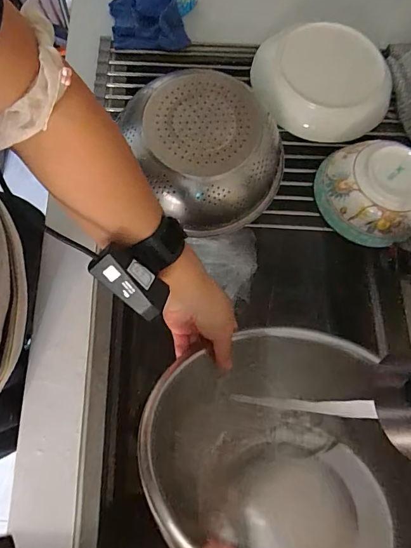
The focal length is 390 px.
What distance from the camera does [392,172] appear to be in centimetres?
47.2

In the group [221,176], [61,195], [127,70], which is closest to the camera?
[61,195]

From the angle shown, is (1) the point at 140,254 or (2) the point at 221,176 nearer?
(1) the point at 140,254

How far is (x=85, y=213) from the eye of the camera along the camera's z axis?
331 mm

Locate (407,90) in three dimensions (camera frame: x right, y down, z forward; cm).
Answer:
(28.8, -26.8, 56.5)

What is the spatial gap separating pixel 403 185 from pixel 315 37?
0.242 m

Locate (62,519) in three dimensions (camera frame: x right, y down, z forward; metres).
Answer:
(-0.153, 0.250, 0.443)

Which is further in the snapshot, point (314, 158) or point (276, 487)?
point (314, 158)

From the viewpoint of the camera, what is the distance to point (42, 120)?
24.7cm

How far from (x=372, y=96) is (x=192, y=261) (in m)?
0.346

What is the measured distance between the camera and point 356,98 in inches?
20.36

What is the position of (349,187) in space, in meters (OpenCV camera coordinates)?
(0.170, -0.108, 0.480)

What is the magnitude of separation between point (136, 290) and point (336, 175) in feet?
0.990

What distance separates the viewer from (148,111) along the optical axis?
444mm

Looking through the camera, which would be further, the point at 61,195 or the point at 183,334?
the point at 183,334

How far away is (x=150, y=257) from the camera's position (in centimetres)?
35.3

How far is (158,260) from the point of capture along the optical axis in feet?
1.171

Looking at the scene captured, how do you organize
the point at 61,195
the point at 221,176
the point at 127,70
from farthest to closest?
the point at 127,70 → the point at 221,176 → the point at 61,195

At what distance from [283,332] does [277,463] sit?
0.133 m

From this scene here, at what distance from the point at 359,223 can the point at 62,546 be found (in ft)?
1.569

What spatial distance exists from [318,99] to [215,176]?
0.206 m

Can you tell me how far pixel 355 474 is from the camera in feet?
1.465

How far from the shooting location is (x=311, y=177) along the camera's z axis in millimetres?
539
